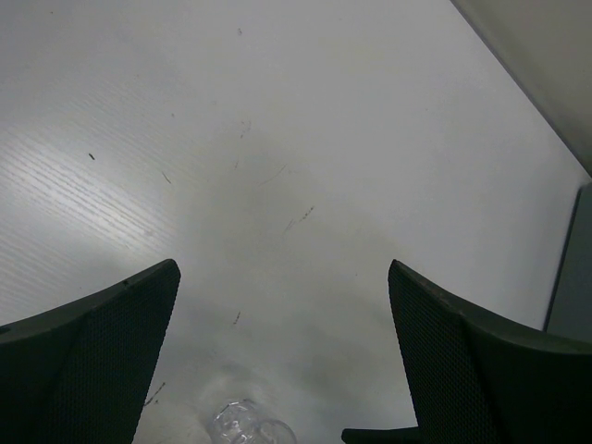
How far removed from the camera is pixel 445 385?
8.9cm

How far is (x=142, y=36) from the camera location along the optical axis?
31.9cm

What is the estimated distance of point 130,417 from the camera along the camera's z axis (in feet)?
0.348

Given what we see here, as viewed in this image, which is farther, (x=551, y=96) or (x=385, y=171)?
(x=551, y=96)

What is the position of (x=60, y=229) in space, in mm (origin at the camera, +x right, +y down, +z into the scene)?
(-185, 3, 283)

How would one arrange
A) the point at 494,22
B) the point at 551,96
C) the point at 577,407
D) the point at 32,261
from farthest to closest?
1. the point at 551,96
2. the point at 494,22
3. the point at 32,261
4. the point at 577,407

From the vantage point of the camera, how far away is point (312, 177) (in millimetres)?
392

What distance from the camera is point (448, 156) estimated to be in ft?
1.619

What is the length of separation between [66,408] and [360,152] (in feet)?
1.275

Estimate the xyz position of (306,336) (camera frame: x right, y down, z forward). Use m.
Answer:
(0.011, 0.115, 0.377)

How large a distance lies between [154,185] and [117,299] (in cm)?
23.7

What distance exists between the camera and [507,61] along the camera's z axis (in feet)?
1.922

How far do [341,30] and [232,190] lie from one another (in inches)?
9.32

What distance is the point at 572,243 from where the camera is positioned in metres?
0.610

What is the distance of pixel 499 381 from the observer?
2.60 inches

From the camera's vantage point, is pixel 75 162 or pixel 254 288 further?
pixel 254 288

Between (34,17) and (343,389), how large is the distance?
443 mm

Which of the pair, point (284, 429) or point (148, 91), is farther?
point (284, 429)

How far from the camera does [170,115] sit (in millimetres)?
327

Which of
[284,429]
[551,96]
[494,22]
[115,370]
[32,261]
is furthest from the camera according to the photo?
[551,96]

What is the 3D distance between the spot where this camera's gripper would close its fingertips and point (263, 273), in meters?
0.214

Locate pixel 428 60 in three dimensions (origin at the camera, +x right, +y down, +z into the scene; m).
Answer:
(0.179, -0.223, 0.487)

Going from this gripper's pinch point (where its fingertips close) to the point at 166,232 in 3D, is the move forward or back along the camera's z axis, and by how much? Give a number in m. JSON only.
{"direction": "forward", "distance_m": 0.170}

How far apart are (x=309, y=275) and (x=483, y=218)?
0.974 feet

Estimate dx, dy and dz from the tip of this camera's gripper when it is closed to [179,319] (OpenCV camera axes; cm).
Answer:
(-9.7, 6.7, 17.1)

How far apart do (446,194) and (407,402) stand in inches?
10.61

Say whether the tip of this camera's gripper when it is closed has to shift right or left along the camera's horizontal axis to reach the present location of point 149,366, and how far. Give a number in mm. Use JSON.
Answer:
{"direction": "left", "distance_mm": 43}
